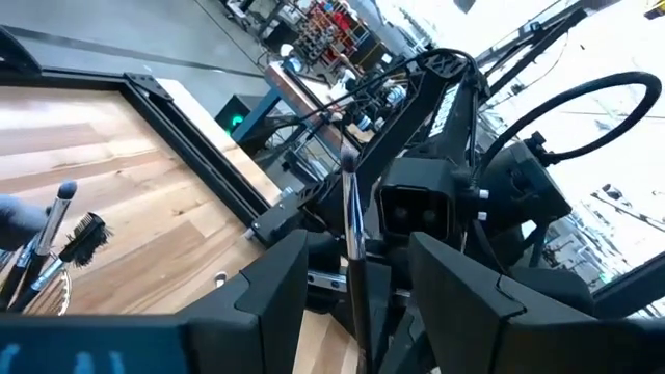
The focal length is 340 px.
<question>What is the projected distance from the fingertips to the brush at <90, 235> along the approach direction, in cm? Digits only.</question>
<answer>8</answer>
<question>Is the brush at <90, 235> right of the gripper or left of it?</question>
<answer>left</answer>
